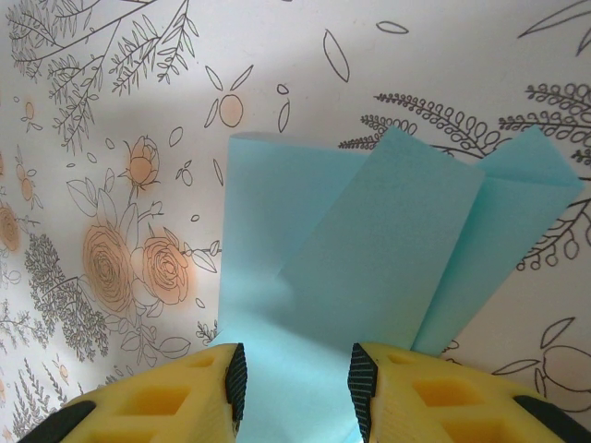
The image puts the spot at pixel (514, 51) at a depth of 6 centimetres.
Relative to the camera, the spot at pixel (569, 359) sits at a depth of 7 centimetres.
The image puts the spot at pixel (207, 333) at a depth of 13 centimetres.
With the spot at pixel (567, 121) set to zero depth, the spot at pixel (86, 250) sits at 10 centimetres.
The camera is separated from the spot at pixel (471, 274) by 7 centimetres.
